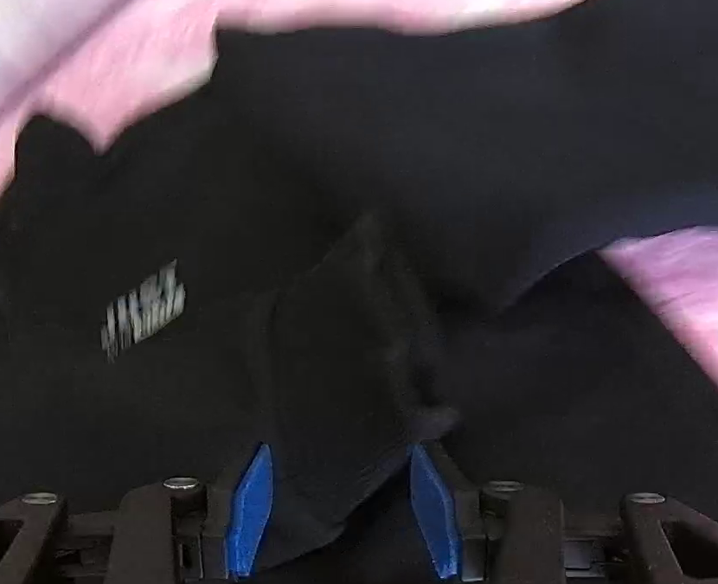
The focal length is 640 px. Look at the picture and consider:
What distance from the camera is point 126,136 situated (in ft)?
1.239

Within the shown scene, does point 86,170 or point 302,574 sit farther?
point 86,170

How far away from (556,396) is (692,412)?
0.045 meters

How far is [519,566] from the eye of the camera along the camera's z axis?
0.240 ft

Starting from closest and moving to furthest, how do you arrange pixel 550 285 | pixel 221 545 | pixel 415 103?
1. pixel 221 545
2. pixel 550 285
3. pixel 415 103

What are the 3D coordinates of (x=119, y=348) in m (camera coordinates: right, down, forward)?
(-0.108, 0.025, 0.278)

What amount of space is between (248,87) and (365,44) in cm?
5.6

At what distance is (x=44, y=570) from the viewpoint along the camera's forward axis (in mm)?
71

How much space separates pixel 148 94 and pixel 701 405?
0.393 metres

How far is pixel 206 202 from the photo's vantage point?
312 millimetres

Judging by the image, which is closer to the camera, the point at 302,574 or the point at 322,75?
the point at 302,574

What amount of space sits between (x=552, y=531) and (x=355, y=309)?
0.117 meters

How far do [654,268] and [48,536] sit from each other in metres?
0.208

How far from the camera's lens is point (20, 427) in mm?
276

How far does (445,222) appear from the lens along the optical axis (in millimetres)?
207

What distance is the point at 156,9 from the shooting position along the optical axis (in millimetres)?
507

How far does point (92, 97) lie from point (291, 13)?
18.1 cm

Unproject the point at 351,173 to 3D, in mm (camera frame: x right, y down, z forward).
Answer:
(-3, -44, 240)

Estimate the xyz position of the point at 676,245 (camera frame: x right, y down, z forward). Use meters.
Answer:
(0.117, -0.018, 0.217)

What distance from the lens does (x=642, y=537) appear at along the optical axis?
78 mm

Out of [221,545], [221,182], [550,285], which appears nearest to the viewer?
[221,545]

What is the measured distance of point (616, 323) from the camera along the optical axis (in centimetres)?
20.0
